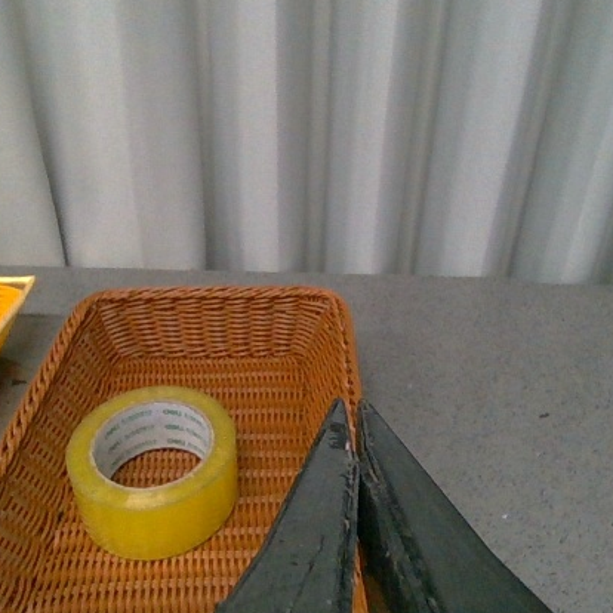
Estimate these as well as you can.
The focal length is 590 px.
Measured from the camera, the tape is 35 centimetres away.
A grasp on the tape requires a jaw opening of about 10 centimetres.
